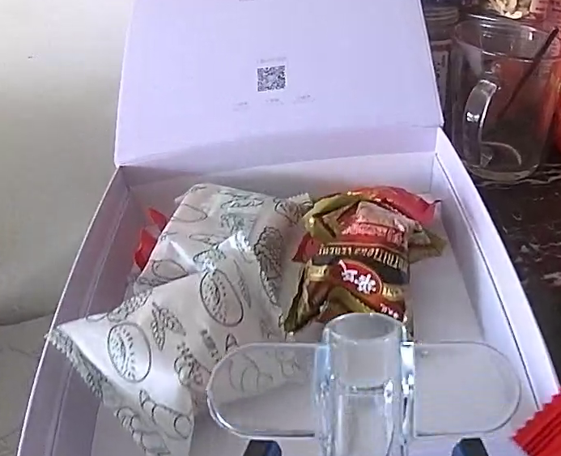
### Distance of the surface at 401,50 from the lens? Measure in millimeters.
327

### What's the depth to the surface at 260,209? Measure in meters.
0.302

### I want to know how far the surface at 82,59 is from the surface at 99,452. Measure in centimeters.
46.2

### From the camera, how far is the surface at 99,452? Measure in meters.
0.224

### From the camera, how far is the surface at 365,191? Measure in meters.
0.301

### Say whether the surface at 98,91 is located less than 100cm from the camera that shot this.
yes

